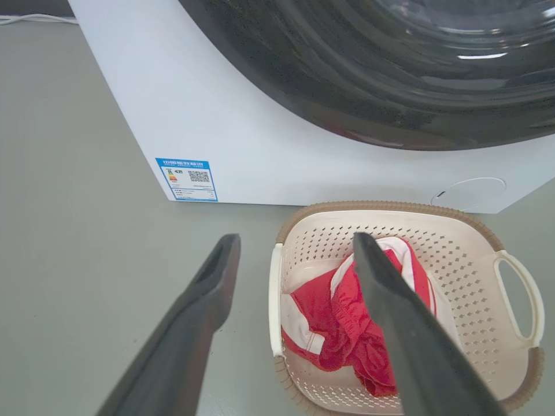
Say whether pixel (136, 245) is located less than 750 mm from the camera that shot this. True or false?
true

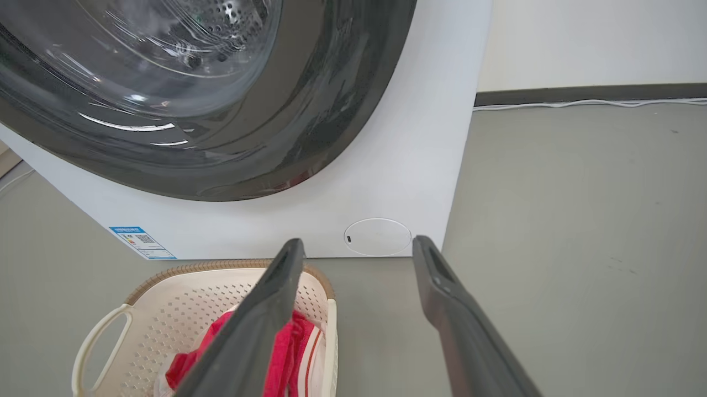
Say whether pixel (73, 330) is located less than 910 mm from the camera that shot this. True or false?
true

